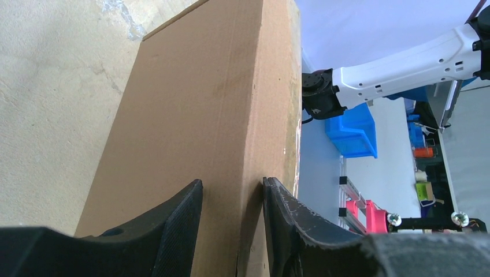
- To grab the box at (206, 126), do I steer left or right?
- left
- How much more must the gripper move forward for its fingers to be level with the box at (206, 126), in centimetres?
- 4 cm
